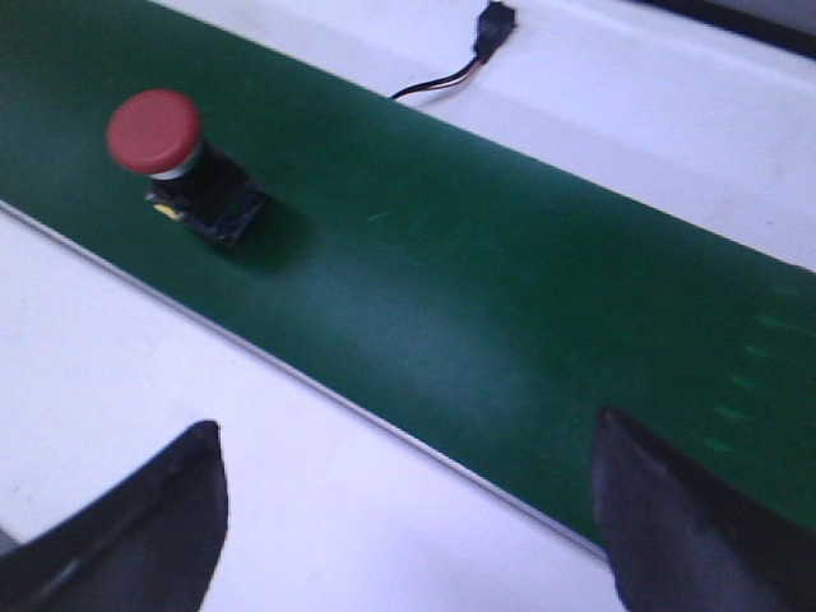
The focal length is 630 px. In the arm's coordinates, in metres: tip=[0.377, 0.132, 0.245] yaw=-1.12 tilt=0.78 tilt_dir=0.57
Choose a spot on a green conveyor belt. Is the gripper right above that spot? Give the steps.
Green conveyor belt: pixel (482, 296)
Spot straight below the gripper: (473, 529)
Offset right in the picture ≈ 0.014 m
Offset up in the picture ≈ 0.095 m
Picture right, in the arm's axes = (cos(yaw), sin(yaw)) = (cos(-1.12), sin(-1.12)) = (0.436, -0.900)
Picture up, in the arm's axes = (-sin(yaw), cos(yaw)) = (0.900, 0.436)
Move = offset right · picture right + offset up · picture up = 0.014 · (0.436, -0.900) + 0.095 · (0.900, 0.436) = (0.092, 0.029) m
Target = tip + move = (0.377, 0.132) + (0.092, 0.029) = (0.469, 0.161) m
Distance to move = √(0.092² + 0.029²) = 0.096 m
Lined up (within 0.02 m)? 0.096 ≥ 0.02, so no
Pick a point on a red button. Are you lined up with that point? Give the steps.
Red button: pixel (154, 130)
Spot straight below the gripper: (473, 529)
Offset right in the picture ≈ -0.109 m
Offset up in the picture ≈ 0.140 m
Picture right, in the arm's axes = (cos(yaw), sin(yaw)) = (cos(-1.12), sin(-1.12)) = (0.436, -0.900)
Picture up, in the arm's axes = (-sin(yaw), cos(yaw)) = (0.900, 0.436)
Move = offset right · picture right + offset up · picture up = -0.109 · (0.436, -0.900) + 0.140 · (0.900, 0.436) = (0.078, 0.159) m
Target = tip + move = (0.377, 0.132) + (0.078, 0.159) = (0.455, 0.291) m
Distance to move = √(0.078² + 0.159²) = 0.177 m
Lined up (within 0.02 m)? 0.177 ≥ 0.02, so no
